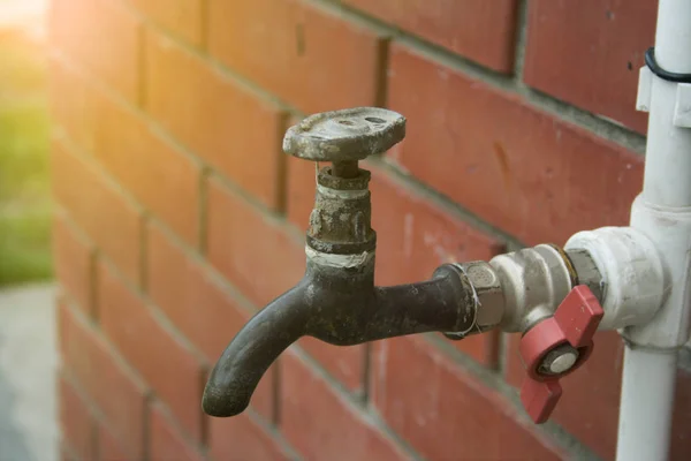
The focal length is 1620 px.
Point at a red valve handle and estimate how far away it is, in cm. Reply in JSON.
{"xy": [553, 338], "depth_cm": 58.5}
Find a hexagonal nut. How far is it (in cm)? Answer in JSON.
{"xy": [486, 293], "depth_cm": 59.7}
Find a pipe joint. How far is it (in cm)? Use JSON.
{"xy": [624, 273], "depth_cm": 59.1}
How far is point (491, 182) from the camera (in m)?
0.752
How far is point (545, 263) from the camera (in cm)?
60.1
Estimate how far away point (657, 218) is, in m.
0.591
